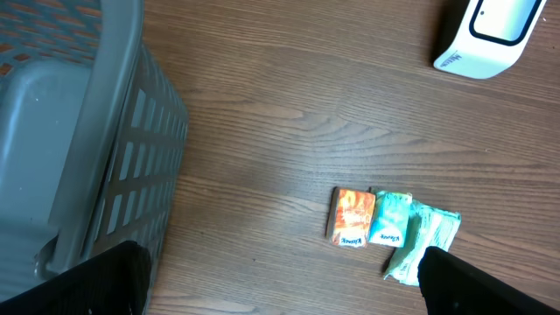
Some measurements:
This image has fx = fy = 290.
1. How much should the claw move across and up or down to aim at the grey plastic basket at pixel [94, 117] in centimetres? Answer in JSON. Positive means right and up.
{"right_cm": -7.6, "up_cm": 3.6}
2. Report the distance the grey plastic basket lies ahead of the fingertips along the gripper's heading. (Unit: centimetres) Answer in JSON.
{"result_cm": 4.0}
